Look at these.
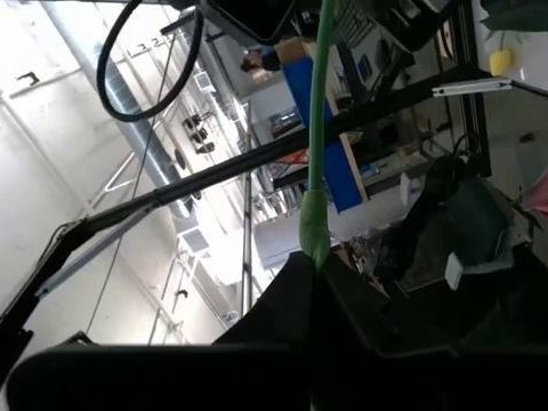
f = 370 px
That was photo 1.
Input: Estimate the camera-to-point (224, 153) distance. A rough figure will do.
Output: roughly 5.7 metres
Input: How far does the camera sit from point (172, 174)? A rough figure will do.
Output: roughly 4.0 metres
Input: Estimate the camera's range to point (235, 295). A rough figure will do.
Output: roughly 4.8 metres
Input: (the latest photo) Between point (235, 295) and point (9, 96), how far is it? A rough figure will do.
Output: roughly 3.2 metres
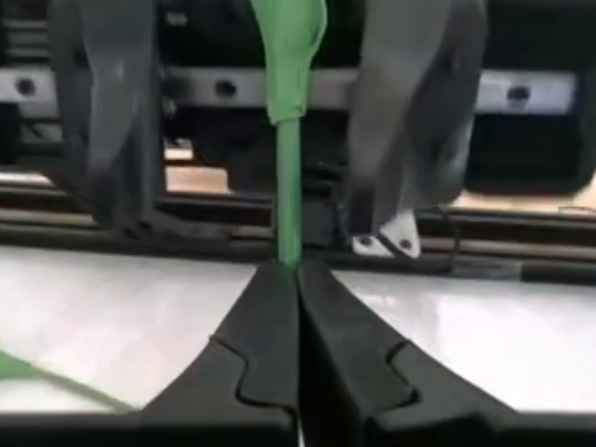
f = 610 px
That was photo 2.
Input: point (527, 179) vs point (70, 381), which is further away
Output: point (70, 381)
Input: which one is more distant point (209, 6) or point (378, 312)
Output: point (378, 312)
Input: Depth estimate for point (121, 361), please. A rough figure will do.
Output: roughly 0.4 metres
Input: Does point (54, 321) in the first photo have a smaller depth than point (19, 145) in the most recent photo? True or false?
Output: false
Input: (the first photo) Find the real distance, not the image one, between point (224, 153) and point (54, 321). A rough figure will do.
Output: roughly 3.7 metres
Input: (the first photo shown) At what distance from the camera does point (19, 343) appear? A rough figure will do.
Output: roughly 0.7 metres
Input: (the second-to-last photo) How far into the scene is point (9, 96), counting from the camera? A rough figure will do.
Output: roughly 2.7 metres
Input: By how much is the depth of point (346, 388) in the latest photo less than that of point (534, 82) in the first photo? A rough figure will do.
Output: 0.6 metres
